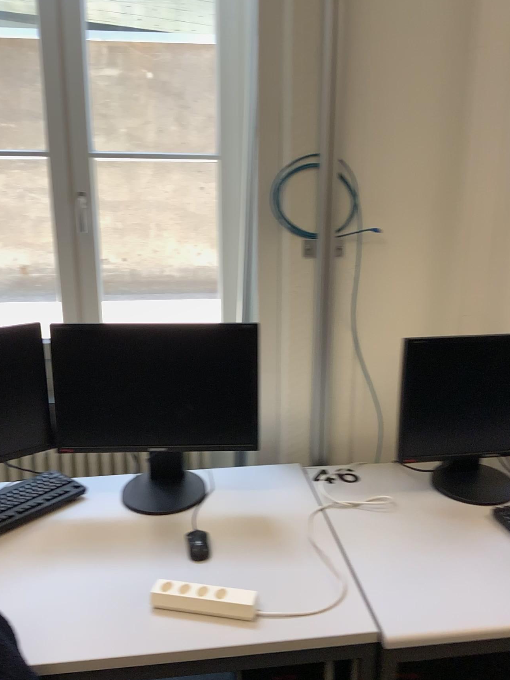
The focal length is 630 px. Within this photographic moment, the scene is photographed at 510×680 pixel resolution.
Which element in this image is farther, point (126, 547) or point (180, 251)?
point (180, 251)

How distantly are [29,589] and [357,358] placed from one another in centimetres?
119

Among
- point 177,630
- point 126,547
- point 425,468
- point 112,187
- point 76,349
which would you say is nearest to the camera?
point 177,630

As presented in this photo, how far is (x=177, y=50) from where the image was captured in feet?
13.2

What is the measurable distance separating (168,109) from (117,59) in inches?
16.6

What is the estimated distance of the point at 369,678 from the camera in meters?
1.32

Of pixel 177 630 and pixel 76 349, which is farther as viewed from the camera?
pixel 76 349

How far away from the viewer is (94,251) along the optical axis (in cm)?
243

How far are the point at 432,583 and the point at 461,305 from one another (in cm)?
96

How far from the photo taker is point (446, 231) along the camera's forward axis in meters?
2.02

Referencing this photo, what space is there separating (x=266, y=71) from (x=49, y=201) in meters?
0.97

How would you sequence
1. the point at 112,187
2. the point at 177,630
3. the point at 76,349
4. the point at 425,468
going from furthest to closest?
the point at 112,187 → the point at 425,468 → the point at 76,349 → the point at 177,630

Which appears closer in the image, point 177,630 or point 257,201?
point 177,630

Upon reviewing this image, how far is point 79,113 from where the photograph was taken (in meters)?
2.28

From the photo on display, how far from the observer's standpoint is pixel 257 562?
4.92 ft

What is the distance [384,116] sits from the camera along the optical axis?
6.25ft

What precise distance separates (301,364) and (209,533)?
0.65 metres

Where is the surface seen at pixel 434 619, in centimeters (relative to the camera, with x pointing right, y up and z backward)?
(38, -58, -131)

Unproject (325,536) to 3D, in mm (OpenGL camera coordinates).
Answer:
(181, -504, -1613)

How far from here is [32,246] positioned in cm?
422

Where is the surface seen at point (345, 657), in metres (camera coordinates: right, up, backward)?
(0.19, -0.67, -1.31)

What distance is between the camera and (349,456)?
215cm

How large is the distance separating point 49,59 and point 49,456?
4.54 ft
